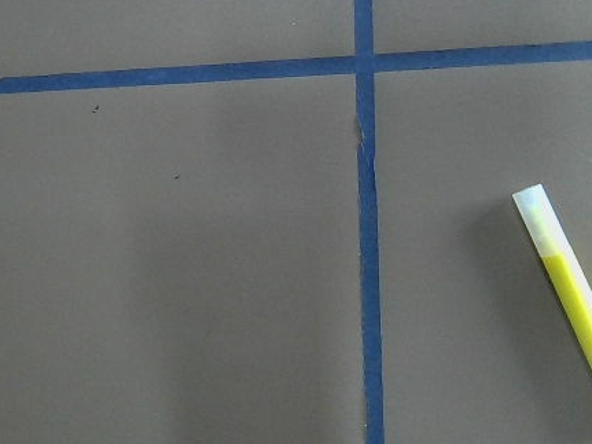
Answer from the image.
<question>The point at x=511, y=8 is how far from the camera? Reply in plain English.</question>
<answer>The scene depth at the point at x=511, y=8 is 34.1 cm.</answer>
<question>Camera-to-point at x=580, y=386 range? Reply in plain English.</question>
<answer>The scene depth at the point at x=580, y=386 is 34.2 cm.</answer>
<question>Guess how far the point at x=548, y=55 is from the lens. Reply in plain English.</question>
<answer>Seen from the camera, the point at x=548, y=55 lies at a depth of 34.0 cm.</answer>
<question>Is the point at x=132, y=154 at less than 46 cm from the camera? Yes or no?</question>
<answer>yes</answer>
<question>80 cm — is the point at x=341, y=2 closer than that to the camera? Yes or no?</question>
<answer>yes</answer>
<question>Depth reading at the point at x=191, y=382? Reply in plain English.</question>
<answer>The point at x=191, y=382 appears at a camera distance of 36.6 cm.</answer>
